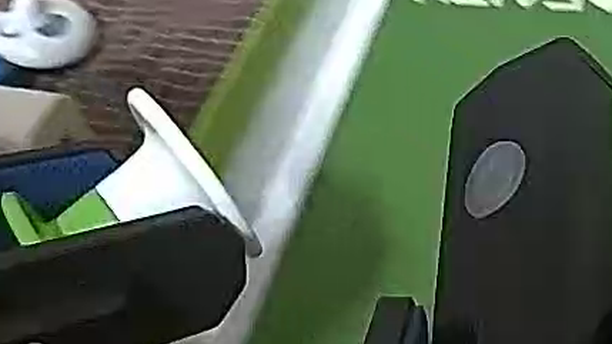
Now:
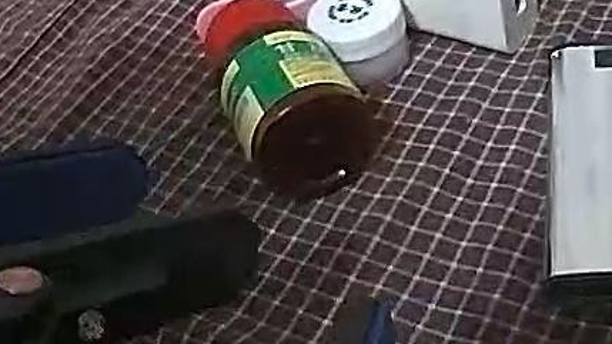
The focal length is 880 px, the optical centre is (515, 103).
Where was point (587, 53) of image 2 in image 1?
hidden
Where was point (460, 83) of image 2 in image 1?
hidden
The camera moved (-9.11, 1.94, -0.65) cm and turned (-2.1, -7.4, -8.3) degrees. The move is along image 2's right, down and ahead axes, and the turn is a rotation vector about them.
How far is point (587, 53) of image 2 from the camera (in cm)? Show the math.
Match in image 1: hidden, so can't triangulate
Depth ≈ 22.7 cm
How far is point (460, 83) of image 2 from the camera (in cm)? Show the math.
Match in image 1: hidden, so can't triangulate
Depth ≈ 23.6 cm
